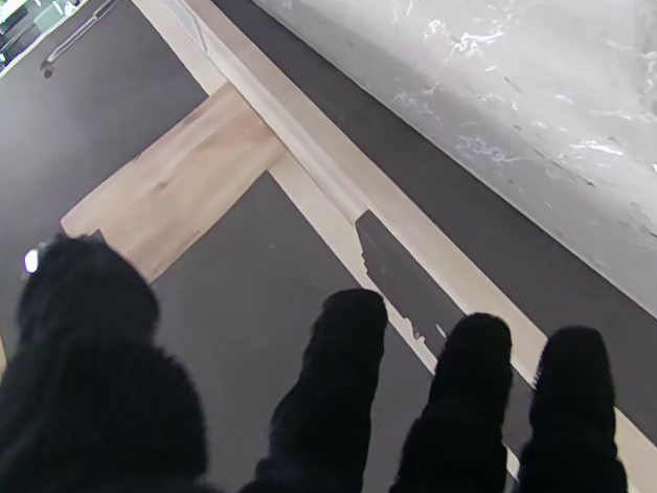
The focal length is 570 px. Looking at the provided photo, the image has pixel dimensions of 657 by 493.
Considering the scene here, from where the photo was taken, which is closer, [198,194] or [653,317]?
[653,317]

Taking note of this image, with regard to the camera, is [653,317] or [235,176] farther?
[235,176]

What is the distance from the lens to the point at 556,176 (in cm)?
34.6

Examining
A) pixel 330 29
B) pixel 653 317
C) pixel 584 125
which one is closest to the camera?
pixel 584 125

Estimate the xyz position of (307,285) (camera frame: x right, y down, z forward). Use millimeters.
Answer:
(-21, 41, 612)

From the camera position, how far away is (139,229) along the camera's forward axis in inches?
29.22

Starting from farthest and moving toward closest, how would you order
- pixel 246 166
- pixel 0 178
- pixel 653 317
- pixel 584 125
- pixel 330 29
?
pixel 0 178 > pixel 246 166 > pixel 330 29 > pixel 653 317 > pixel 584 125

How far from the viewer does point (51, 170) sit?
846 millimetres

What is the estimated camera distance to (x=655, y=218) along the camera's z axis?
0.931ft

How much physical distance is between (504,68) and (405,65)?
0.12 metres

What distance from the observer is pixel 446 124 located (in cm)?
43.5

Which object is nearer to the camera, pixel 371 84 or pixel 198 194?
pixel 371 84

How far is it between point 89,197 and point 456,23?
631 mm

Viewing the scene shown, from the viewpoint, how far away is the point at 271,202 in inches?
26.83

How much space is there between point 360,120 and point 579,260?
26.5cm

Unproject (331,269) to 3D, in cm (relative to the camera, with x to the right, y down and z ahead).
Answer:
(0.5, 2.4, 60.8)

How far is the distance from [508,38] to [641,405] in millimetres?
285

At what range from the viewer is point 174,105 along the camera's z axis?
0.83 m

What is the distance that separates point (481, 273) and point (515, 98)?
21.8cm

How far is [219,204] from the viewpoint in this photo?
71.1 centimetres

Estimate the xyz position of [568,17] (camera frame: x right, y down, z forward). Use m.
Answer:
(0.097, -0.092, 0.231)

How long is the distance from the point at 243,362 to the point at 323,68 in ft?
1.05

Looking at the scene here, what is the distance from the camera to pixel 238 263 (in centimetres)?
65.9
